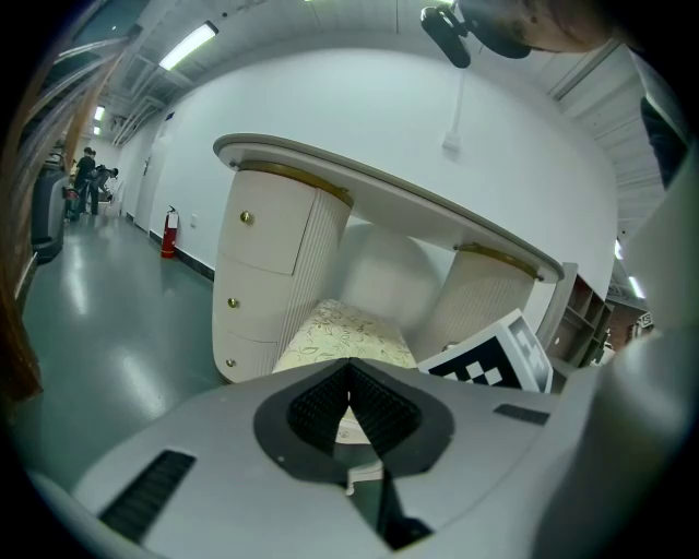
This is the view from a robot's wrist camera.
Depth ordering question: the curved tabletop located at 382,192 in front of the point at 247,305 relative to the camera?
yes

